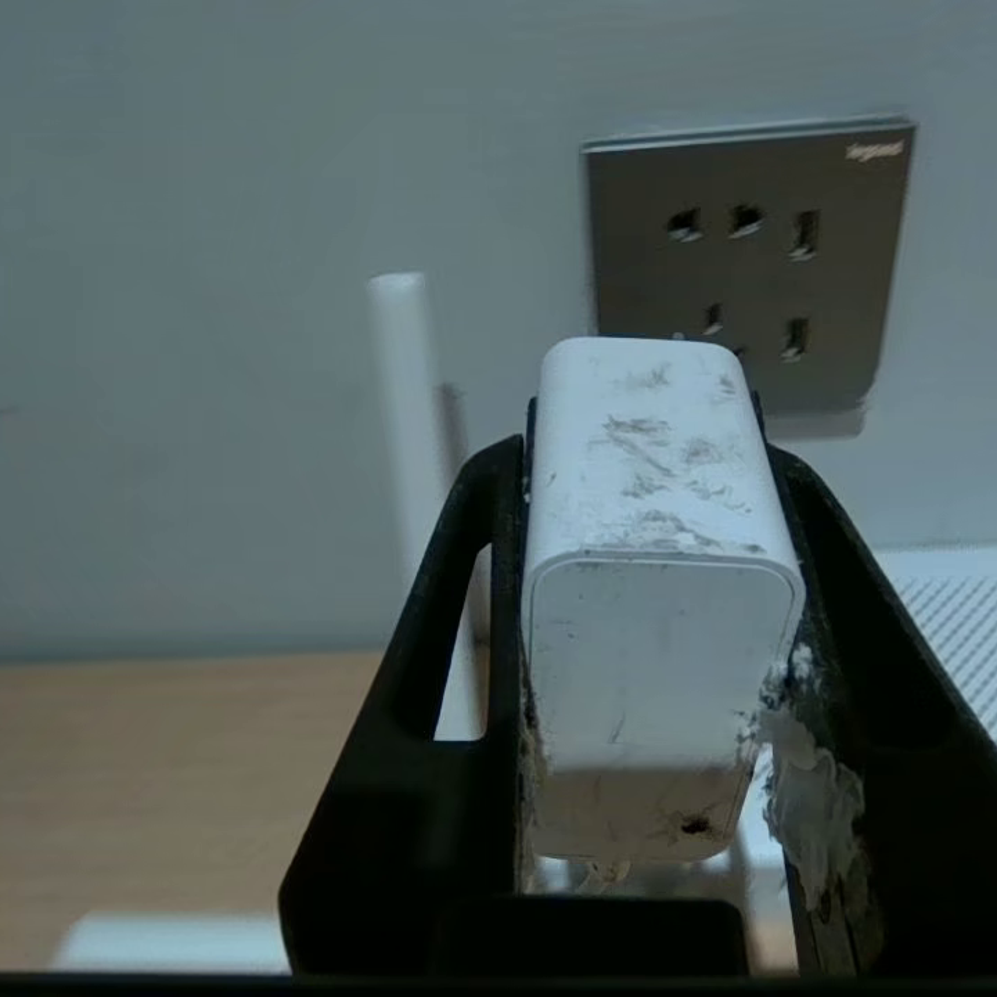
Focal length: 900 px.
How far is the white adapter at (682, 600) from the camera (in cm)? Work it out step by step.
True size ≈ 2.8 cm
Edges: (522, 600), (805, 600)
Size in pixels = 805 − 522 = 283 px
Depth = focal length × true size / size in pixels = 900 × 2.8 / 283 = 8.9 cm
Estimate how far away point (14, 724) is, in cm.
36.4
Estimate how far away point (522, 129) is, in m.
0.23
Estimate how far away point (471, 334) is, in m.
0.27
